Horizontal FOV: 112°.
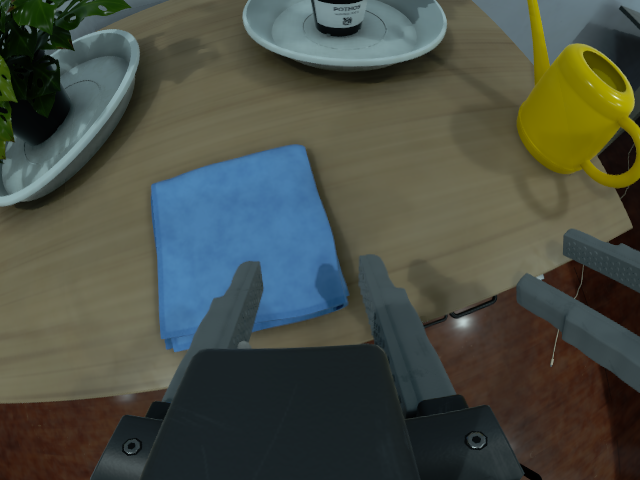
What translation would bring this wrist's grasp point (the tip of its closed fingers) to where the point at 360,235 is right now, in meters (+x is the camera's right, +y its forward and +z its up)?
(0.038, 0.100, 0.021)

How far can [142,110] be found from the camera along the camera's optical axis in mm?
328

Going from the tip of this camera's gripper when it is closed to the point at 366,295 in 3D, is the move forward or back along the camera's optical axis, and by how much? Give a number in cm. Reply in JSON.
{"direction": "back", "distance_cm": 3.0}

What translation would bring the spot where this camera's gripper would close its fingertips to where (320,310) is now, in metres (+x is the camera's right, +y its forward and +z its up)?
(0.005, 0.058, -0.032)

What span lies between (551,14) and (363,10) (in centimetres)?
81.8

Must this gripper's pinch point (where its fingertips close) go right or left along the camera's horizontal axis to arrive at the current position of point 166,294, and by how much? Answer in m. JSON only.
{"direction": "left", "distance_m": 0.119}

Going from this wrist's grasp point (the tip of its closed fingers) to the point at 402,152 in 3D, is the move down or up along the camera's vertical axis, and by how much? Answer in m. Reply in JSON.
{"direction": "up", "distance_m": 0.100}

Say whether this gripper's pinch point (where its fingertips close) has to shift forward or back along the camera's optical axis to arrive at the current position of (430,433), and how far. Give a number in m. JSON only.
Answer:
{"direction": "back", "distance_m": 0.115}

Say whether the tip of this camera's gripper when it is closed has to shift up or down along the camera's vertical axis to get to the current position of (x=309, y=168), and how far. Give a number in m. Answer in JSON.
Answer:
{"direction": "up", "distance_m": 0.078}

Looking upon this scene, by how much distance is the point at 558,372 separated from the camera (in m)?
0.875

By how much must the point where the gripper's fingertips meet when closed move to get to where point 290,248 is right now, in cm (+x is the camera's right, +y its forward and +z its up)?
(-1.8, 8.5, 1.0)

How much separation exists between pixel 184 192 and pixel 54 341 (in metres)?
0.204

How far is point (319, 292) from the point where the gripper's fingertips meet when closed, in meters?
0.066

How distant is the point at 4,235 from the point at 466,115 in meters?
0.576

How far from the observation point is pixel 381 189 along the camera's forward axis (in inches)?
11.10

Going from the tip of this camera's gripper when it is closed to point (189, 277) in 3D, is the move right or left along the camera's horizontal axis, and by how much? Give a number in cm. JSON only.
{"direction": "left", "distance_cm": 10.0}

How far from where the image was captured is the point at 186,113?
0.321 m

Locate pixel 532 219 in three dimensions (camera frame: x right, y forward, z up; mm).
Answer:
(205, 269, 20)

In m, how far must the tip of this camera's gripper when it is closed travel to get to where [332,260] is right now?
0.069

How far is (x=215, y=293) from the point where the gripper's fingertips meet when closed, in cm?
11.0
